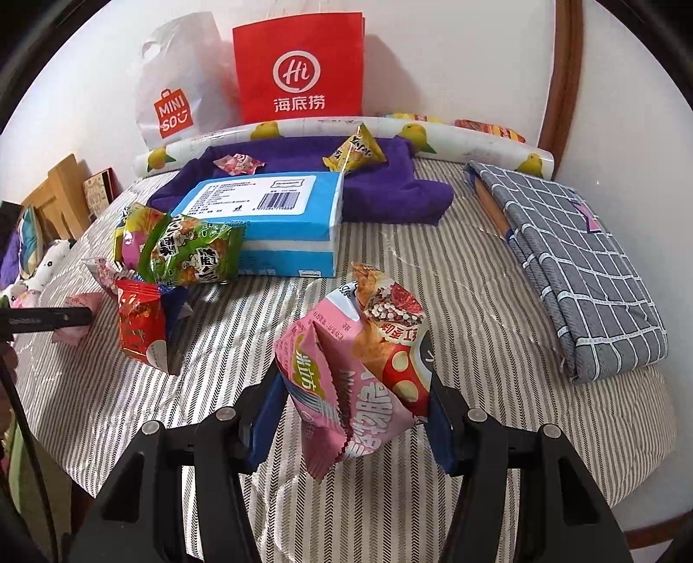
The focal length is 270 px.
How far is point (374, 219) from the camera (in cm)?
26.9
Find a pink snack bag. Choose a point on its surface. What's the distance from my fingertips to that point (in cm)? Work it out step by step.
Where the fingertips would meet: pixel (354, 368), depth: about 12.9 cm
Pink snack bag: pixel (357, 383), depth: about 8.5 cm
Ahead = object depth - fingertip depth = 8.5 - 12.9 = -4.4 cm
Right of the fingertips: about 0.1 cm
Down from the fingertips: about -0.7 cm
Straight-line distance = sqrt(ahead^2 + right^2 + down^2) = sqrt((-4.4)^2 + 0.1^2 + (-0.7)^2) = 4.5 cm
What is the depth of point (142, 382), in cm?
14.9
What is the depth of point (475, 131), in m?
0.38
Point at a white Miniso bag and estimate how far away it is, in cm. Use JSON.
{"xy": [186, 94], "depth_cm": 31.5}
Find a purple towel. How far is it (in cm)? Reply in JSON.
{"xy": [386, 192], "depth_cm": 25.0}
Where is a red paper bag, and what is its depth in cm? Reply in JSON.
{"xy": [277, 75], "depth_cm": 33.4}
